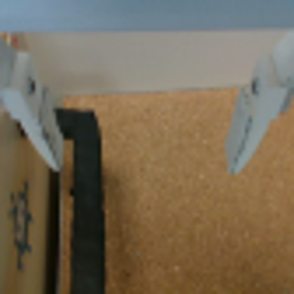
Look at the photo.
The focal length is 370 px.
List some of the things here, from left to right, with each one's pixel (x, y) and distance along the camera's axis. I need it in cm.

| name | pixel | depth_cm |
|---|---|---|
| beige box | [29, 190] | 40.2 |
| black handle | [82, 127] | 37.4 |

